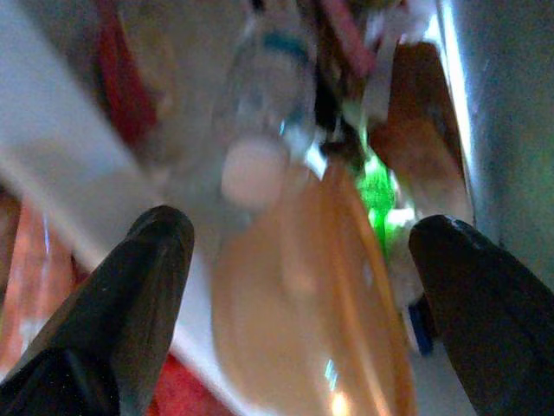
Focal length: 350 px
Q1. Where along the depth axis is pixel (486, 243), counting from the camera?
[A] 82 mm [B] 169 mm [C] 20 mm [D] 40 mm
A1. A

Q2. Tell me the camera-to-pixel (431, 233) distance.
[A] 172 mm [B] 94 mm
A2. B

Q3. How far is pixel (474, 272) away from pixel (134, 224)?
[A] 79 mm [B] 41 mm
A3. A

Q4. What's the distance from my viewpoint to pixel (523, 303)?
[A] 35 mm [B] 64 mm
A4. B

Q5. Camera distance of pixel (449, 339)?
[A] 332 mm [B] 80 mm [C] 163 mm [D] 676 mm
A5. B

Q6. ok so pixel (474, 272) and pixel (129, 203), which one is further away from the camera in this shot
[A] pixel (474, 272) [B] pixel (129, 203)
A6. B

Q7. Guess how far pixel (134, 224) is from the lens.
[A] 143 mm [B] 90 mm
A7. B

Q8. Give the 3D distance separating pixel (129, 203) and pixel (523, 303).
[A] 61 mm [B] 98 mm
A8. B

